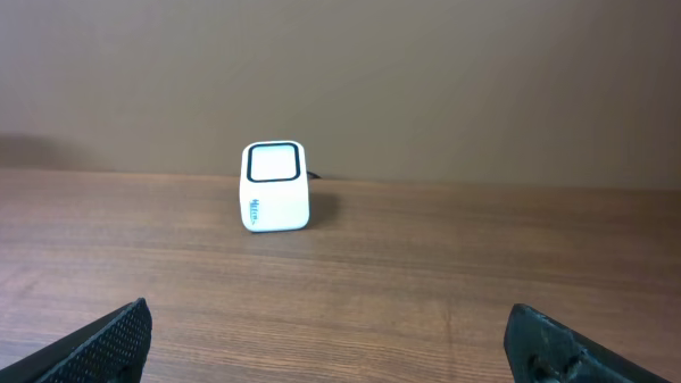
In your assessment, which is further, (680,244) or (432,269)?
(680,244)

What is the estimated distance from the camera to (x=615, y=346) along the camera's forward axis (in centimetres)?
32.3

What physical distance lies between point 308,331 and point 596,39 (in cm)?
53.5

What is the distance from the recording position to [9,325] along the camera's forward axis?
341mm

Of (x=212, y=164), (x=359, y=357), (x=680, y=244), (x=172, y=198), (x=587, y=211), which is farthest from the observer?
(x=212, y=164)

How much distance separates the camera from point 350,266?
0.424 metres

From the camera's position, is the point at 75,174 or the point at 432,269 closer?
the point at 432,269

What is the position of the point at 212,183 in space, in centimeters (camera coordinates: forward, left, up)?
(63.5, 22.4, 1.4)

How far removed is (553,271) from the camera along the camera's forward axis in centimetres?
41.5

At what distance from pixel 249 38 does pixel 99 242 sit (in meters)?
0.360

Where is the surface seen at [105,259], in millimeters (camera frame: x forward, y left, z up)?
(437, 286, -83)

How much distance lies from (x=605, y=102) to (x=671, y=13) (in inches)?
4.91

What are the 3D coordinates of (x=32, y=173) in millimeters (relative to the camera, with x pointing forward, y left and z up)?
(687, 598, 35)

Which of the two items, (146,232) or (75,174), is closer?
(146,232)

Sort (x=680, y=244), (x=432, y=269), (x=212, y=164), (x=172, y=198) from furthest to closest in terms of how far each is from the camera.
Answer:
(x=212, y=164), (x=172, y=198), (x=680, y=244), (x=432, y=269)

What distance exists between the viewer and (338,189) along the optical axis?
0.611 metres

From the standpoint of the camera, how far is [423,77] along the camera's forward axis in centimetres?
55.7

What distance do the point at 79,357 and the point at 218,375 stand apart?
0.859 feet

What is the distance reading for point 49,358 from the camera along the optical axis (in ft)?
0.206

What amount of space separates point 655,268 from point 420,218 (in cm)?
26.4

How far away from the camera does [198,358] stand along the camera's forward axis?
0.310 meters

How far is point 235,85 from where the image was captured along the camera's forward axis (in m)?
0.592

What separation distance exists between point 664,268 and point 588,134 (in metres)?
0.231
